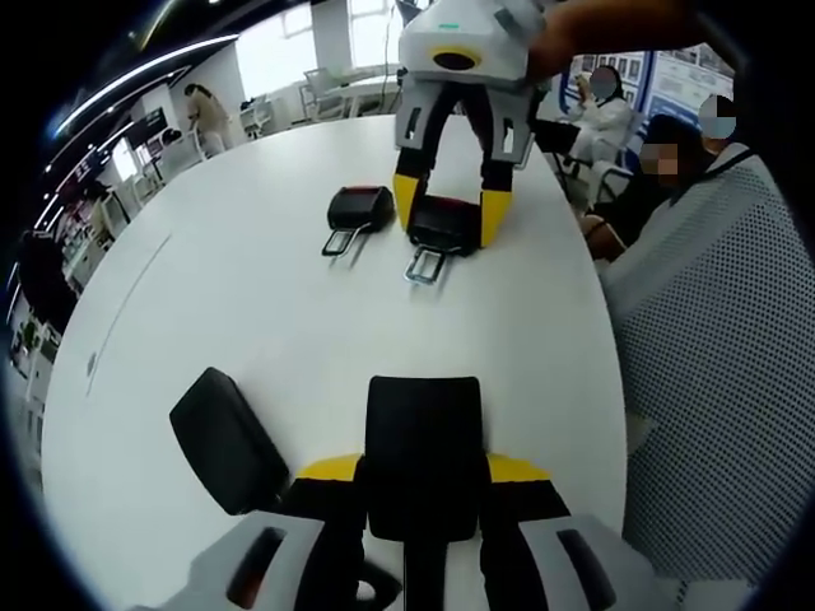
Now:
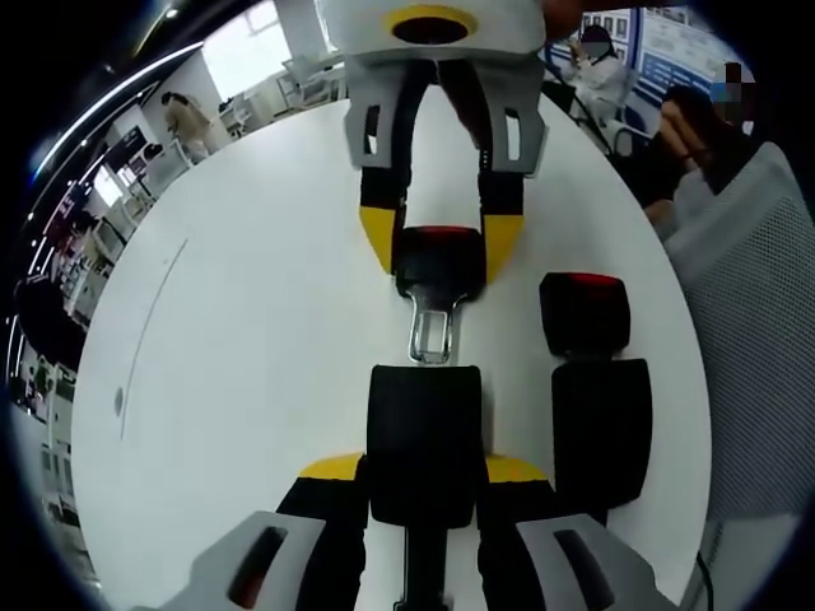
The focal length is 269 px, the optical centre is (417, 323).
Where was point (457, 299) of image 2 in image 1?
moved
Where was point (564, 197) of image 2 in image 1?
hidden
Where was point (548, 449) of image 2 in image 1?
hidden
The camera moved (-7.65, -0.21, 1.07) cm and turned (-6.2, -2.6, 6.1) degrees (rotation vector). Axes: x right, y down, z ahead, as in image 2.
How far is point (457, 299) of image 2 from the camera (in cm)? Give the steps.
In image 1: it moved, so can't triangulate
Depth ≈ 16.0 cm
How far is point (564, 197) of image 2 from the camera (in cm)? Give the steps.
In image 1: hidden, so can't triangulate
Depth ≈ 20.0 cm
